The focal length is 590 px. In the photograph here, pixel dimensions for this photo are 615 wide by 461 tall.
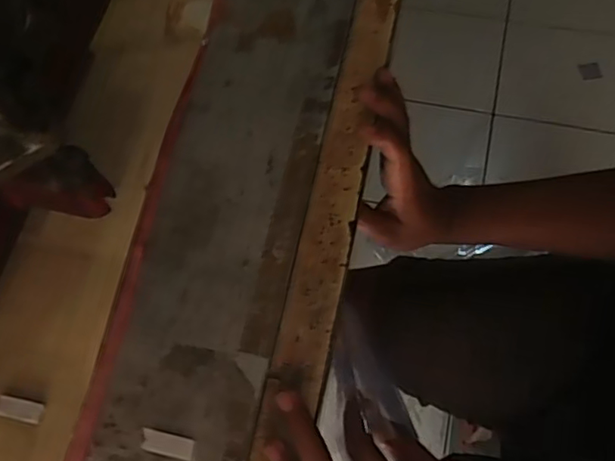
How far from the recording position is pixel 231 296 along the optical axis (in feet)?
1.277

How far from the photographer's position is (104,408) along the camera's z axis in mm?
365

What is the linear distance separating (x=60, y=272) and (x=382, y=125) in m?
0.251

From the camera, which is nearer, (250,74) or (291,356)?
(291,356)

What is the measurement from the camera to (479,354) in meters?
0.625

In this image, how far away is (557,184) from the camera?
0.550m

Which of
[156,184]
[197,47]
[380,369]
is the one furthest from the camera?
[380,369]

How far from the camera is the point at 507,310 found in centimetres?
63.1

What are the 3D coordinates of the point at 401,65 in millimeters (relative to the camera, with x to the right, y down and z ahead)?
(257, -453, 1620)

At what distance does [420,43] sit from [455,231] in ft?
3.912

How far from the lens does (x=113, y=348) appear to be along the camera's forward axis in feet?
1.245

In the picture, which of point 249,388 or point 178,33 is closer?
point 249,388

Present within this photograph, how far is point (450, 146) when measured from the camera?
1.495m

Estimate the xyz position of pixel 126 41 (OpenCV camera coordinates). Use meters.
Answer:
(-0.147, -0.154, 0.477)

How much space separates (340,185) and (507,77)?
1.351 m

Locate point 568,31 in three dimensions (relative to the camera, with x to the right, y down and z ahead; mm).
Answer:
(692, -529, 1577)

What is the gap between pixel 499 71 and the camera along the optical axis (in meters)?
1.609

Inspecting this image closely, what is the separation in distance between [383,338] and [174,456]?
356mm

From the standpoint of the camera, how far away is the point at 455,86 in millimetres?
1612

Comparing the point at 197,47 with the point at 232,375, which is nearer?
the point at 232,375

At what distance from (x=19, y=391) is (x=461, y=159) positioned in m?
1.289

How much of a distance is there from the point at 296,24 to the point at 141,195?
193 mm

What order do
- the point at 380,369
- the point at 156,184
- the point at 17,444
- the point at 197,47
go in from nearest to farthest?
the point at 17,444 → the point at 156,184 → the point at 197,47 → the point at 380,369
